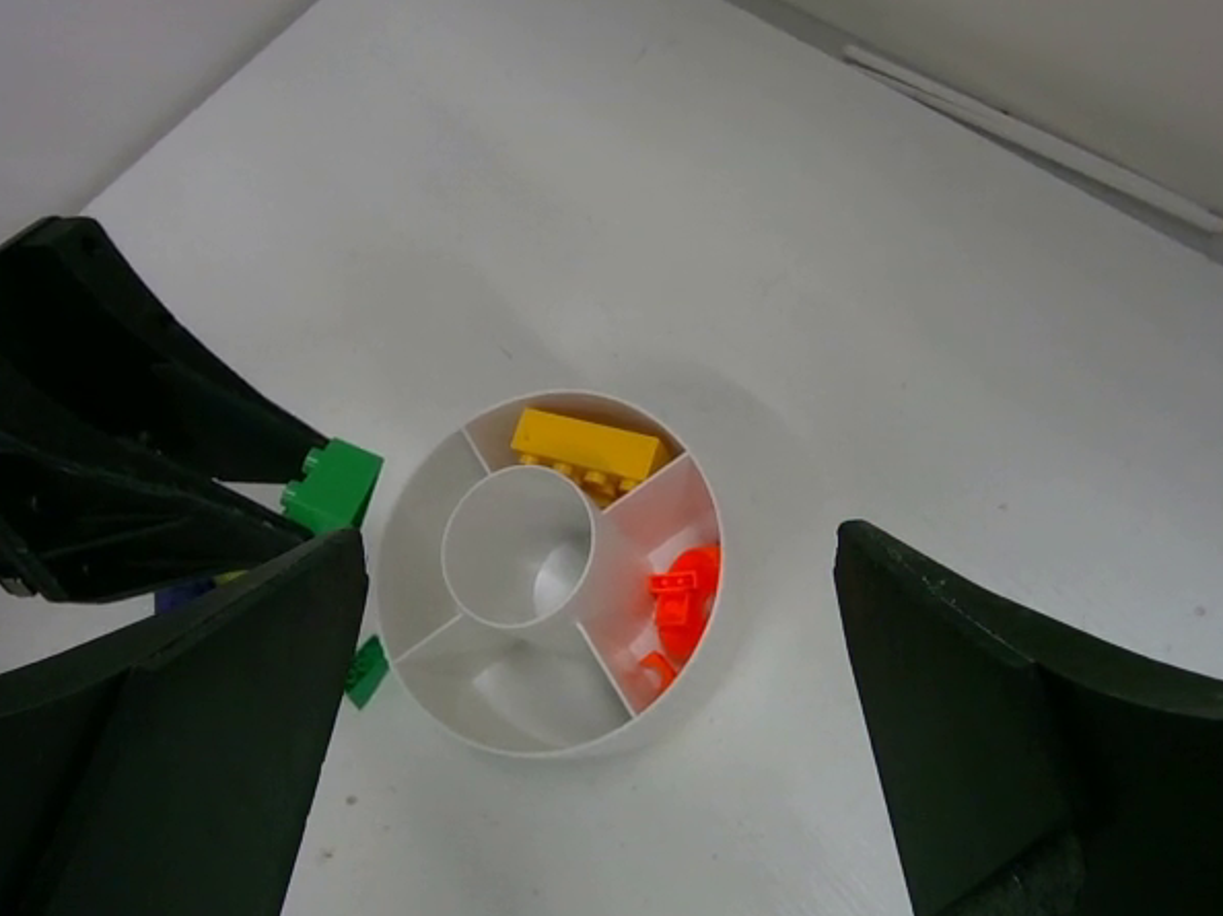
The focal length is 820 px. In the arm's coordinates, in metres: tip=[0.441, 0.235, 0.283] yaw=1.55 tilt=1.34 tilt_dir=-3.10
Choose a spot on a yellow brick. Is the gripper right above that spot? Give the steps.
Yellow brick: pixel (583, 445)
Going straight down, the gripper lands at: (753, 717)
Gap right in the image: about -0.052 m
Gap up in the image: about 0.099 m
Image right, in the arm's axes = (cos(yaw), sin(yaw)) = (cos(1.55), sin(1.55)) = (0.021, 1.000)
Image up, in the arm's axes = (-sin(yaw), cos(yaw)) = (-1.000, 0.021)
Move = gap right * image right + gap up * image up = -0.052 * (0.021, 1.000) + 0.099 * (-1.000, 0.021) = (-0.100, -0.050) m
New position = tip + move = (0.441, 0.235) + (-0.100, -0.050) = (0.341, 0.185) m
Distance to move = sqrt((-0.100)^2 + (-0.050)^2) = 0.112 m
Lined up (within 0.02 m)? 0.112 >= 0.02, so no
